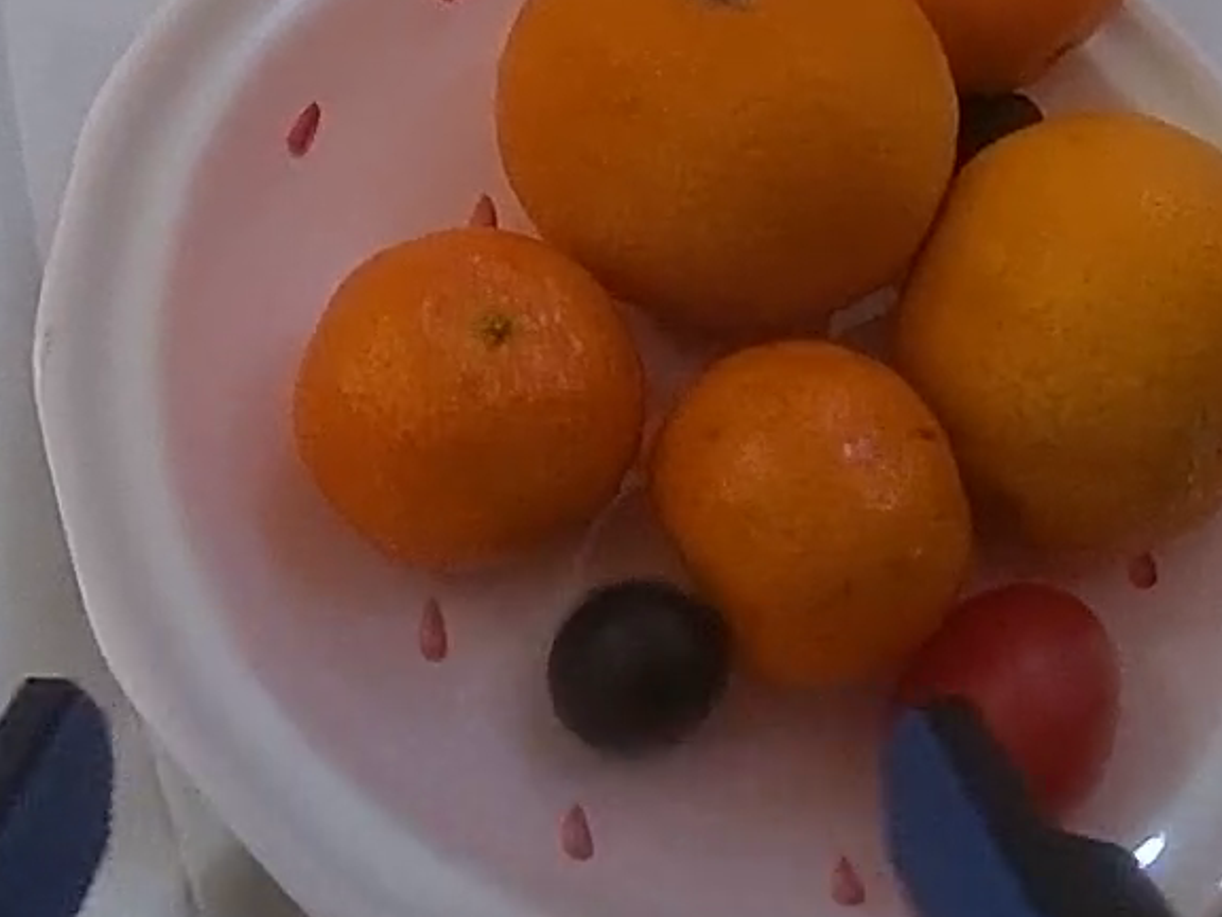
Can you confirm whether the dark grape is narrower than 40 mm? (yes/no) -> Yes
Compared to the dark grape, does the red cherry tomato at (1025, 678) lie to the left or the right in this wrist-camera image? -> Right
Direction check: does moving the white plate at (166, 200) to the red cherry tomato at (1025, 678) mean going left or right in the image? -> Right
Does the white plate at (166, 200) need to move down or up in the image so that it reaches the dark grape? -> Down
